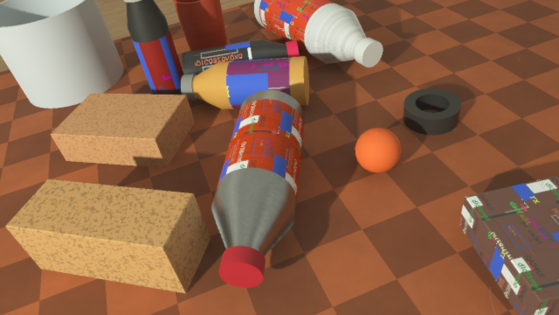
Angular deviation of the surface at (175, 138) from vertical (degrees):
0
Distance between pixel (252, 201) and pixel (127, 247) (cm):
9.1
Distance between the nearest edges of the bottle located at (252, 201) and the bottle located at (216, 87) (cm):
4.6
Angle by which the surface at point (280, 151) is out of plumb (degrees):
50
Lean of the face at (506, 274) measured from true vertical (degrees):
0
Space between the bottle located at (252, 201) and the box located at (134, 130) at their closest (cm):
7.1
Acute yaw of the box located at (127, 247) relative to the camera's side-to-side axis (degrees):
15
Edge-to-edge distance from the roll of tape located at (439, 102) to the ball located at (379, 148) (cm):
4.3
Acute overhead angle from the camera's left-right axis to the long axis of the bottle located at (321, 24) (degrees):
58
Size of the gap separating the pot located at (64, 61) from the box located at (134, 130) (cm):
6.1
